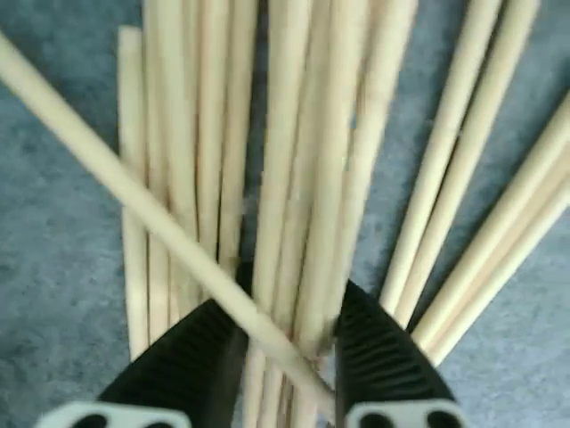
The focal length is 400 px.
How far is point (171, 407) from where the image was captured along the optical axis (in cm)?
7.8

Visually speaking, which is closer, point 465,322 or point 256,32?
point 256,32

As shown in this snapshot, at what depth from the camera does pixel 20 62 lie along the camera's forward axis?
8.6 centimetres

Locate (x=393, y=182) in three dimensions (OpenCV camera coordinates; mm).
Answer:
(26, -8, 106)

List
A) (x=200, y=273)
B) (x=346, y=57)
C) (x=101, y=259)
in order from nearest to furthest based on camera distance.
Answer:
1. (x=346, y=57)
2. (x=200, y=273)
3. (x=101, y=259)

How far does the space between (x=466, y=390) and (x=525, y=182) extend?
0.283 feet

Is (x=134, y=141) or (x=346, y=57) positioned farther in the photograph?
(x=134, y=141)

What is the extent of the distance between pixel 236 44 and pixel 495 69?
2.25 inches

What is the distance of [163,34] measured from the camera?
8.6 centimetres

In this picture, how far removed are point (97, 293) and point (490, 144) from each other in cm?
12.2

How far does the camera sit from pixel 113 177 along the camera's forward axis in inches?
3.70

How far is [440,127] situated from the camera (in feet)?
0.312

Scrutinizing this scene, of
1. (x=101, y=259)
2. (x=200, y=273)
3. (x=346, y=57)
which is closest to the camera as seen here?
(x=346, y=57)

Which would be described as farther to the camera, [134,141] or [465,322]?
[465,322]

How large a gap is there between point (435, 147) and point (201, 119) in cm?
5.7

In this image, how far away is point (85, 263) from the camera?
0.122 m

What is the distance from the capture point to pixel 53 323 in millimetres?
135

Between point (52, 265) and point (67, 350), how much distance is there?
0.129 feet

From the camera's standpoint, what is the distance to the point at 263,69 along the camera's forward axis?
0.311ft

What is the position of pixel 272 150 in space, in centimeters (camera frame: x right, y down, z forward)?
(-0.5, -1.5, 9.4)

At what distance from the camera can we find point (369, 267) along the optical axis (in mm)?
121

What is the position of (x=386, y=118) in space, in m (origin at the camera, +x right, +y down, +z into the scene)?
(0.022, -0.023, 0.097)
